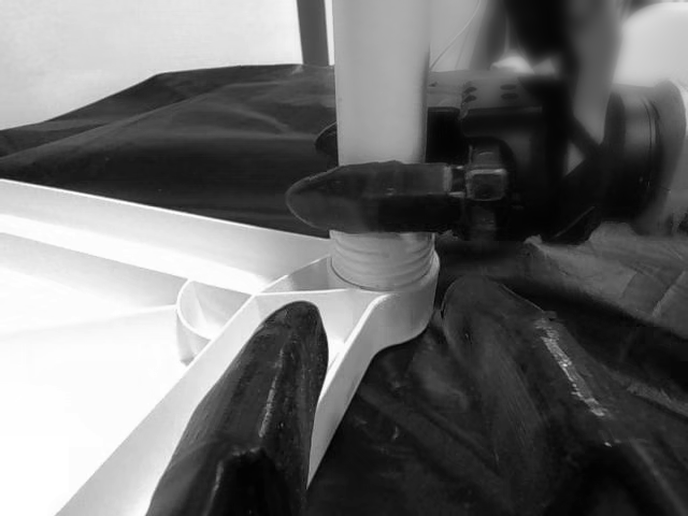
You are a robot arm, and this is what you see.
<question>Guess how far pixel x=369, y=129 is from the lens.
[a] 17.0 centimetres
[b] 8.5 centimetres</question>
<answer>[a]</answer>
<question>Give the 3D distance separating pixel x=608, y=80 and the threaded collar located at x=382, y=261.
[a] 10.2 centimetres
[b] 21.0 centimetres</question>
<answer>[a]</answer>
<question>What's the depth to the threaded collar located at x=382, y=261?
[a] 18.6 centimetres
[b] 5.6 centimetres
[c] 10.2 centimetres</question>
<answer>[a]</answer>
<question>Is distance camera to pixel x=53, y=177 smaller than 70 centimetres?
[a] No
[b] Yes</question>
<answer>[b]</answer>
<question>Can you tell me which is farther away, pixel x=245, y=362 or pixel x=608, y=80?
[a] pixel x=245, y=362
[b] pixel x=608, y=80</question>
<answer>[b]</answer>
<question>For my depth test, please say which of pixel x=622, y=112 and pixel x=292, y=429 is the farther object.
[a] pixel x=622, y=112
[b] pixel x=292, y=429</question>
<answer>[a]</answer>
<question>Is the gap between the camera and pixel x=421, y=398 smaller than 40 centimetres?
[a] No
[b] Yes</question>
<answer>[b]</answer>
